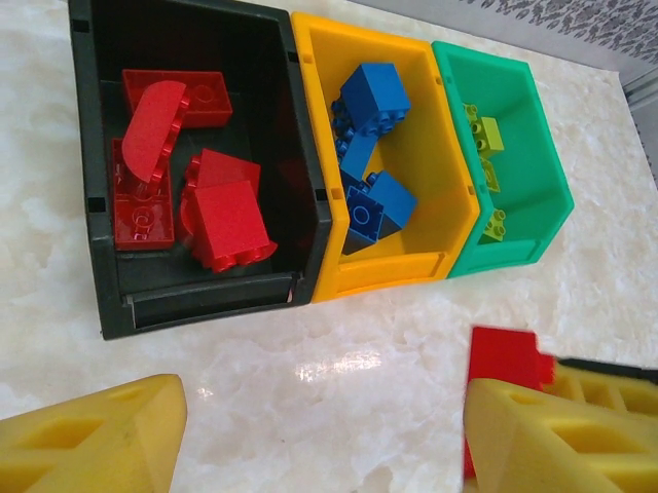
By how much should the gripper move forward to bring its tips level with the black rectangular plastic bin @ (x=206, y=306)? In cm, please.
roughly 12.0cm

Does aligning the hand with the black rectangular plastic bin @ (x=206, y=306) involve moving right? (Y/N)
N

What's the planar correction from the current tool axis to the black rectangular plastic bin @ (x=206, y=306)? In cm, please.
left: 6.7cm, then down: 5.6cm

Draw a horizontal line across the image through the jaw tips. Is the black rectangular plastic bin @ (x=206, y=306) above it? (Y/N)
Y

